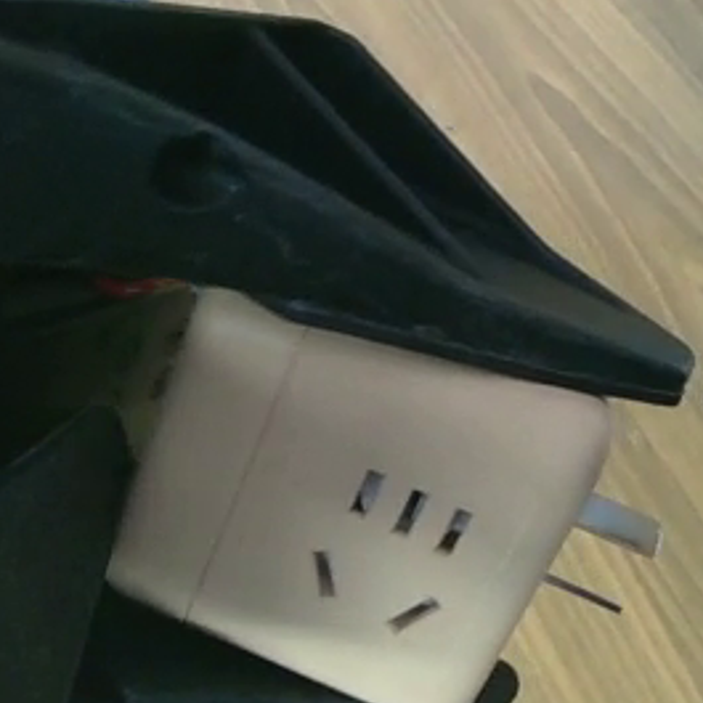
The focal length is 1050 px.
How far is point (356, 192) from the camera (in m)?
0.140
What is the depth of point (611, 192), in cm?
30.4
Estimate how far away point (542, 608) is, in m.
0.328
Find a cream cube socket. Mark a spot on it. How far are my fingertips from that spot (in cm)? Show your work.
Where the fingertips would meet: pixel (419, 421), depth ≈ 14.9 cm
Cream cube socket: pixel (354, 510), depth ≈ 14.3 cm
Ahead = object depth - fingertip depth = 14.3 - 14.9 = -0.6 cm
Right of the fingertips ≈ -0.9 cm
Down from the fingertips ≈ 1.1 cm
Straight-line distance = sqrt(ahead^2 + right^2 + down^2) = sqrt((-0.6)^2 + (-0.9)^2 + 1.1^2) = 1.5 cm
